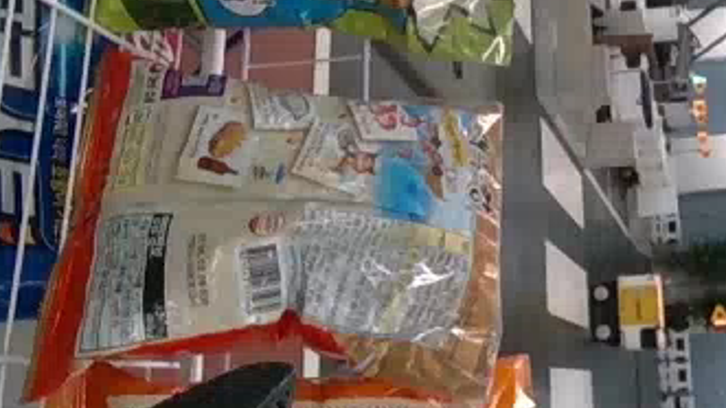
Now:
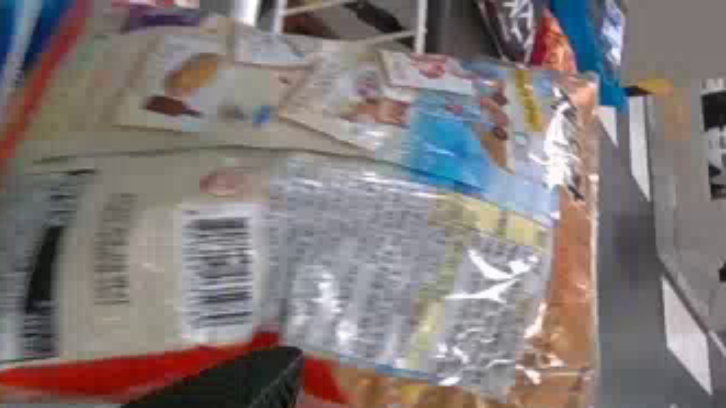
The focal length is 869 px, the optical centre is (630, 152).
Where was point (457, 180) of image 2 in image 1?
[411, 212]
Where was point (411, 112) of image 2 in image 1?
[377, 161]
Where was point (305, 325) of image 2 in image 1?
[316, 308]
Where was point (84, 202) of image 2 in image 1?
[171, 239]
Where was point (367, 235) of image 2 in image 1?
[353, 251]
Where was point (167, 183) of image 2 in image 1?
[225, 225]
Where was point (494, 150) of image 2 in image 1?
[434, 185]
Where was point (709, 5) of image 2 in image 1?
out of view
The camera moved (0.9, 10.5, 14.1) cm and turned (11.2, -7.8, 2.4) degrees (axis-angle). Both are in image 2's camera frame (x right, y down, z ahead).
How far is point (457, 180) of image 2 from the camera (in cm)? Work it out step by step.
Match in image 1: (411, 212)
Lens distortion: small
Corrected for the turn = (411, 212) rotated by (-11.2, 7.8, -2.4) degrees = (535, 391)
Shift in y = 391 - 180 = 211 px
Pixels from centre = 391 - 152 = 239 px
Depth = (focal length · move down - pixels from centre · move ahead) / shift = (869 · 10.5 - 239 · 14.1) / 211 = (9124.5 - 3369.9) / 211 = 5754.6 / 211 = 27.3 cm
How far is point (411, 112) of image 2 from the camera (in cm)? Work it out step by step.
Match in image 1: (377, 161)
Lens distortion: small
Corrected for the turn = (377, 161) rotated by (-11.2, 7.8, -2.4) degrees = (502, 339)
Shift in y = 339 - 112 = 227 px
Pixels from centre = 339 - 152 = 187 px
Depth = (focal length · move down - pixels from centre · move ahead) / shift = (869 · 10.5 - 187 · 14.1) / 227 = (9124.5 - 2636.7) / 227 = 6487.8 / 227 = 28.6 cm
